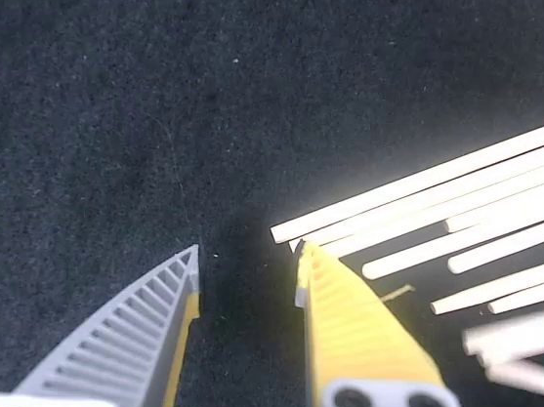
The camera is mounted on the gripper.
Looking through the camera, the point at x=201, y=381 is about 5.6 inches away.
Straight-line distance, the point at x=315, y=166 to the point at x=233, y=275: 1.7 inches.
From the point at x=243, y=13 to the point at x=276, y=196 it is 2.3 inches.
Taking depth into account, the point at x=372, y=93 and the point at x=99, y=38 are 3.5 inches apart.
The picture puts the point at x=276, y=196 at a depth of 5.6 inches.
